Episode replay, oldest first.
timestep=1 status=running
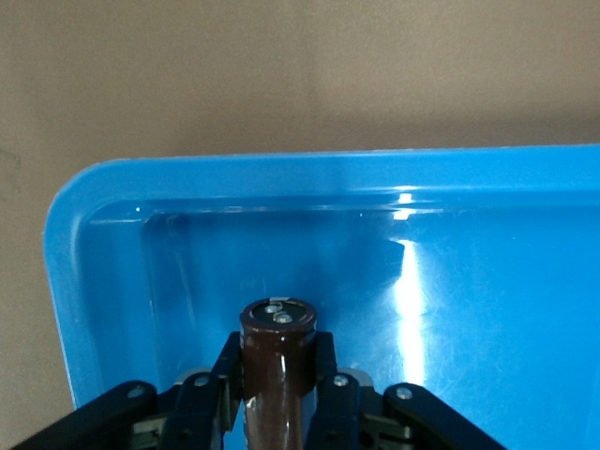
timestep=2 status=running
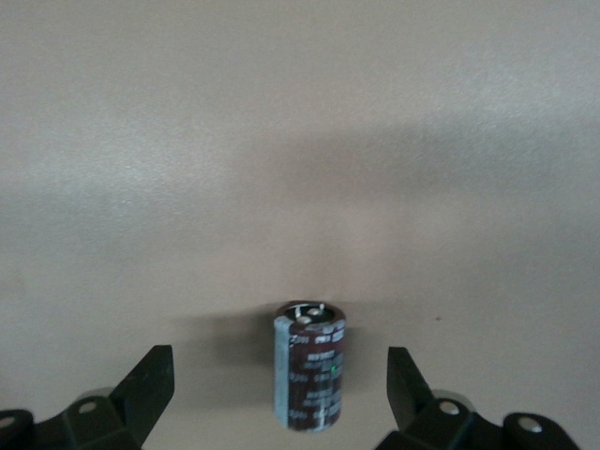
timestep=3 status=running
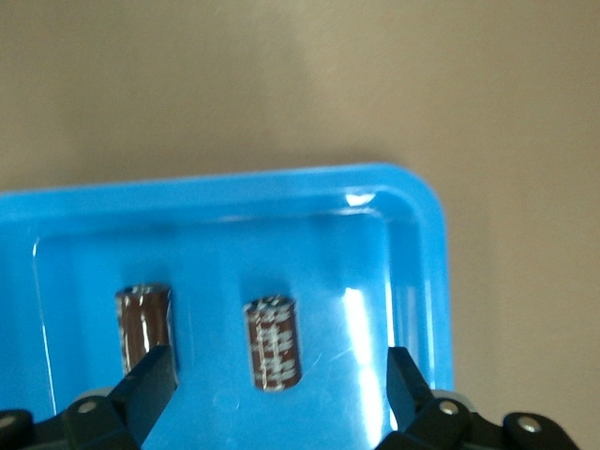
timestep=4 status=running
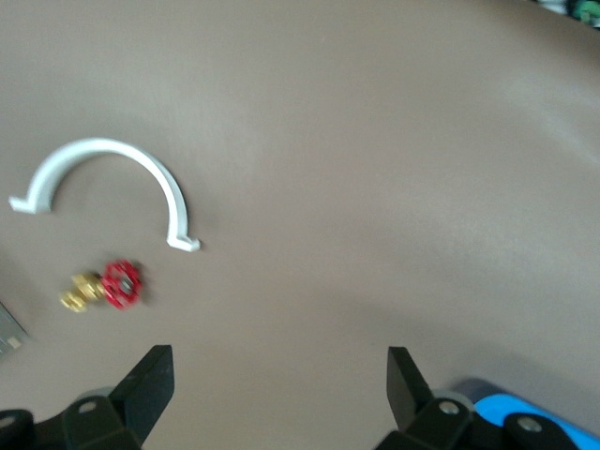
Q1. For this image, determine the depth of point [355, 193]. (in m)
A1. 0.396 m

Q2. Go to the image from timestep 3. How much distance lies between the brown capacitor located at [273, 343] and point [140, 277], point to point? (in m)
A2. 0.091 m

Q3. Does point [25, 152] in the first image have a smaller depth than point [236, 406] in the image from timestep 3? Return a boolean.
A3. True

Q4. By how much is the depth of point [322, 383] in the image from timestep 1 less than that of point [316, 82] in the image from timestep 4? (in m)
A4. 0.261 m

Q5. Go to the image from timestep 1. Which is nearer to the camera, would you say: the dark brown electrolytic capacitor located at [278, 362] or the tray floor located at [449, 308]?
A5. The dark brown electrolytic capacitor

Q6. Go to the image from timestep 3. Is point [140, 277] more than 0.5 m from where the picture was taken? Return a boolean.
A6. False

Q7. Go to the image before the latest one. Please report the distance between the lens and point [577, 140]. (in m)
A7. 0.221 m

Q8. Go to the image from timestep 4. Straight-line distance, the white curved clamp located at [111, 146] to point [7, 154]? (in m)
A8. 0.124 m

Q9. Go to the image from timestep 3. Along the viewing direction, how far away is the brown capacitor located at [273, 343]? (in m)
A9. 0.200 m

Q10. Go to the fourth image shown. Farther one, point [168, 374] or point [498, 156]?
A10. Point [498, 156]

